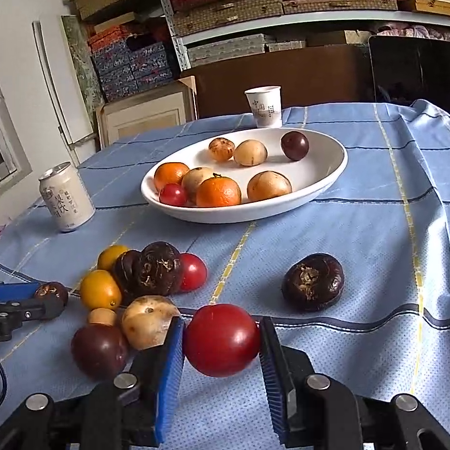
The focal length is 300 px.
Which has the lower depth value, the drink can or the paper cup?
A. the drink can
B. the paper cup

A. the drink can

For a two-finger grasp, how wide is the red tomato located at 221,340?
A. 64 mm
B. 14 mm
C. 139 mm
D. 30 mm

D. 30 mm

Quick one: depth of the red tomato located at 221,340?
A. 106 mm
B. 51 mm

A. 106 mm

